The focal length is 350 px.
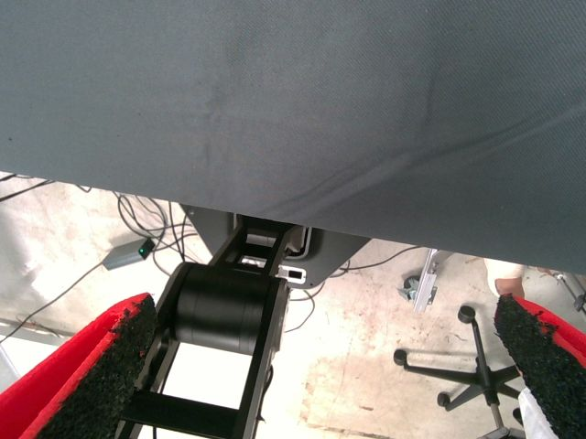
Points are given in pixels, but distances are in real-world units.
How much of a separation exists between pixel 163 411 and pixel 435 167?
387mm

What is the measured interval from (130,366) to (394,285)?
4.902 feet

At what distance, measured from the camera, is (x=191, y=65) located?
0.18 m

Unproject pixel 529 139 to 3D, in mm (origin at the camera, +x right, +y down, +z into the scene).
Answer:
(122, -45, 182)

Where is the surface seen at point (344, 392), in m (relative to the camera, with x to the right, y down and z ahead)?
(0.287, 0.964, 2.029)

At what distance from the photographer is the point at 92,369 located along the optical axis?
0.07 m

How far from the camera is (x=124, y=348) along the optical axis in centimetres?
7.8

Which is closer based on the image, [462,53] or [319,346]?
[462,53]

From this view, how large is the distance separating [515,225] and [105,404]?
22.4 cm

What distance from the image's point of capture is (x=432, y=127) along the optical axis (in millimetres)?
185

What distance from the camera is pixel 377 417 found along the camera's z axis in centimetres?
213.3

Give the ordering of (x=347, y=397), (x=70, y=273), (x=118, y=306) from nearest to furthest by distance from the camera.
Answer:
(x=118, y=306)
(x=70, y=273)
(x=347, y=397)

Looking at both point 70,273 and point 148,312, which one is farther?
point 70,273

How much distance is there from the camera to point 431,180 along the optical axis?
0.20 meters

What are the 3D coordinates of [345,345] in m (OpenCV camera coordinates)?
(0.253, 0.598, 1.769)

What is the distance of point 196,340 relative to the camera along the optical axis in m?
0.52

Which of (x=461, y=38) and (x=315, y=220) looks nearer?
(x=461, y=38)

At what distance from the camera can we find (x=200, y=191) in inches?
8.92

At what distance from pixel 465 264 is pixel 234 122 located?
1.38m

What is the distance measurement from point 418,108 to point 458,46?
0.03m

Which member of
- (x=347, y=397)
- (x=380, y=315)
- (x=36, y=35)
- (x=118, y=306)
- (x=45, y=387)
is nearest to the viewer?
(x=45, y=387)

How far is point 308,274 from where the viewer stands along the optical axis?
40.92 inches

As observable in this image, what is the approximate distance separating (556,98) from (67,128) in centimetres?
26.9
